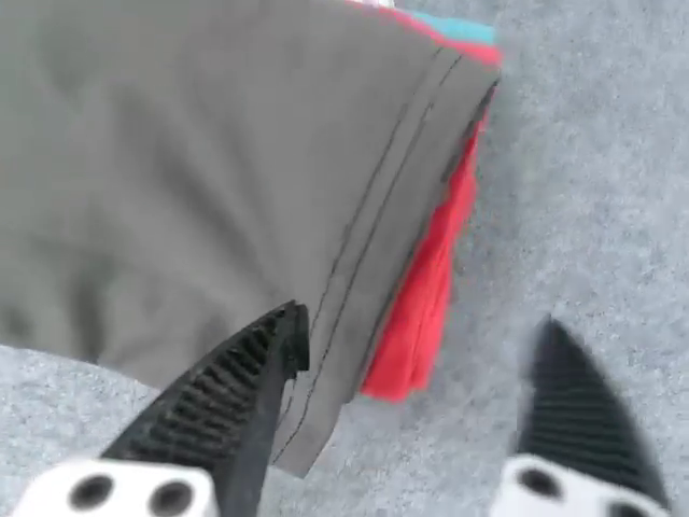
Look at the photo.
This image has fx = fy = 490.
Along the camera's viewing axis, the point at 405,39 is 173 mm out.
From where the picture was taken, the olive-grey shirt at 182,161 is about 192 mm away.
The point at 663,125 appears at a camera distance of 245 mm.
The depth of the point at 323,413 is 186 mm.
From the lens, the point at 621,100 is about 241 mm away.
